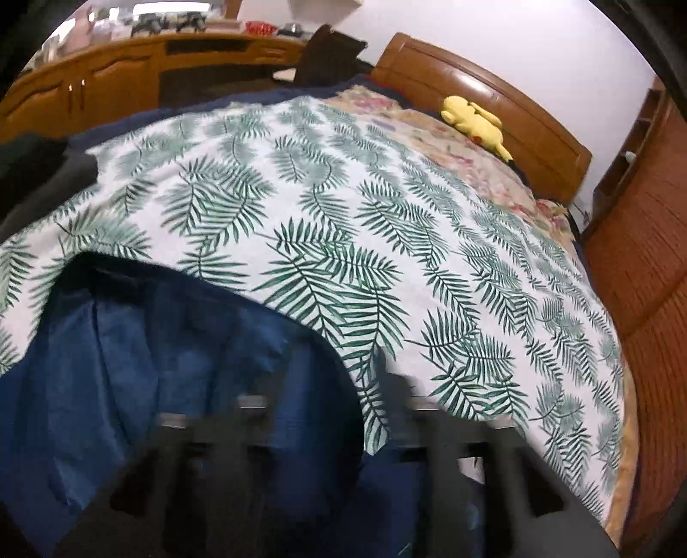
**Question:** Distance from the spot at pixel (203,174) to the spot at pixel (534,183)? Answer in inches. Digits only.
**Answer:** 64

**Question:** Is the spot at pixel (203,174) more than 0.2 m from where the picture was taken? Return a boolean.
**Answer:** True

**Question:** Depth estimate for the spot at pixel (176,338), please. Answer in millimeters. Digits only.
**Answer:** 161

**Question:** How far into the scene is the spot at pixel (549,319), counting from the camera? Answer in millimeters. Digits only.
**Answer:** 360

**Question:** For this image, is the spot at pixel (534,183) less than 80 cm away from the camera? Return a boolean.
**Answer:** False

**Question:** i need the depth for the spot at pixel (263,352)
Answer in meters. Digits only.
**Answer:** 0.18

